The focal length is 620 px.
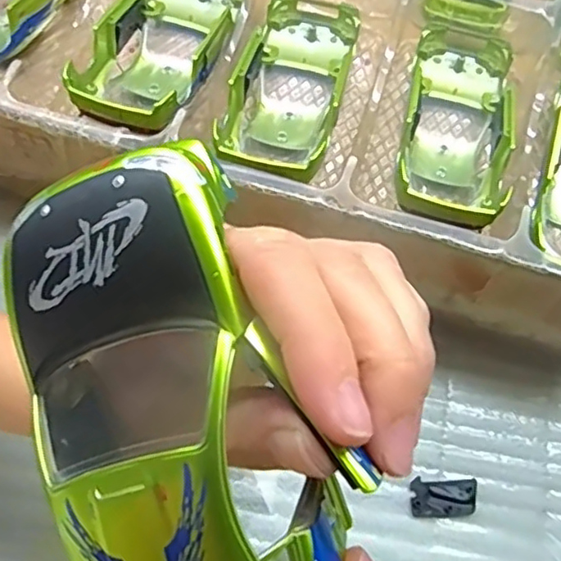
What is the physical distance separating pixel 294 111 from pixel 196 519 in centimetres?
26.0

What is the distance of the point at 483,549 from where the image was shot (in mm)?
306

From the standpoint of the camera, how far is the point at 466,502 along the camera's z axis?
31.3 cm

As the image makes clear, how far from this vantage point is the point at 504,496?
31.4cm

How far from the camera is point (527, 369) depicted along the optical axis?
34.2 centimetres

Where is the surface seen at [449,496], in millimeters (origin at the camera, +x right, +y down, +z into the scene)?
(85, 109, 313)

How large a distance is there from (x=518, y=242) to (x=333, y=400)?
182 millimetres

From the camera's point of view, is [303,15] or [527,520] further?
[303,15]

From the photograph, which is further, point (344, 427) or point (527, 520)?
point (527, 520)

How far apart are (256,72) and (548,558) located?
0.950 ft

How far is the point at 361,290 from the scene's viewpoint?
0.128 meters

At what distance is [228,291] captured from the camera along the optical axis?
0.120 metres

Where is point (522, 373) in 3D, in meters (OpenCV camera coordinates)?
(0.135, 0.051, 0.341)

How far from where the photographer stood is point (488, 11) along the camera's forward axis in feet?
1.135

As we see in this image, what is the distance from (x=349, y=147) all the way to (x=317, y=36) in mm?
72

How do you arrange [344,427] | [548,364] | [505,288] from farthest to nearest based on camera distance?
[548,364] > [505,288] > [344,427]

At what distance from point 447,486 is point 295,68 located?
236 mm

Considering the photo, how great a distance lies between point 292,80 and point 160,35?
81 millimetres

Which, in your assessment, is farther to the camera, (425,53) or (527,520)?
(425,53)

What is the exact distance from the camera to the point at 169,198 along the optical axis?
0.123 metres

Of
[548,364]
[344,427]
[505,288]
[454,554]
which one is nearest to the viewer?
[344,427]

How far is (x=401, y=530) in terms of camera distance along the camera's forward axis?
1.014 ft

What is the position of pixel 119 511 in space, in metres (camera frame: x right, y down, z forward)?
(-0.028, 0.041, 0.114)
